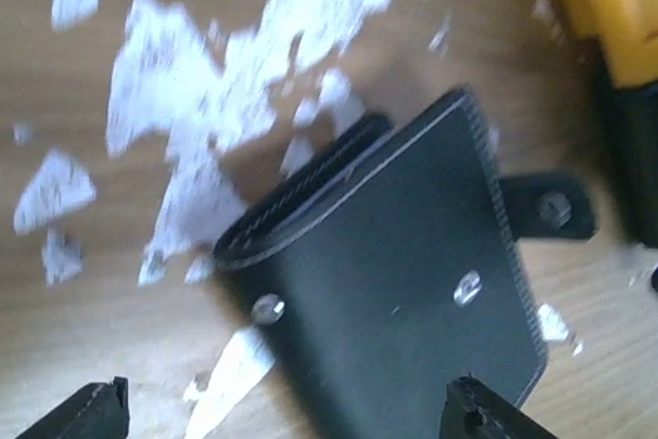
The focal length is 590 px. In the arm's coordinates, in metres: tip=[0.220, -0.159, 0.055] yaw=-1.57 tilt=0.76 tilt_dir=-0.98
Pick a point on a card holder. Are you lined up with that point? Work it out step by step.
Card holder: at (398, 319)
Going straight down, the gripper lands at: (155, 352)
Error right in the image: about 0.057 m
Error up in the image: about 0.002 m
Image right, in the arm's axes = (cos(yaw), sin(yaw)) = (cos(-1.57), sin(-1.57)) = (0.001, -1.000)
Image up, in the arm's axes = (-sin(yaw), cos(yaw)) = (1.000, 0.001)
Move = error right * image right + error up * image up = 0.057 * (0.001, -1.000) + 0.002 * (1.000, 0.001) = (0.002, -0.057) m
Goal = tip + move = (0.220, -0.159) + (0.002, -0.057) = (0.222, -0.216) m
Length of the move = sqrt(0.002^2 + (-0.057)^2) = 0.057 m
Lined up (within 0.02 m)? 0.057 >= 0.02, so no
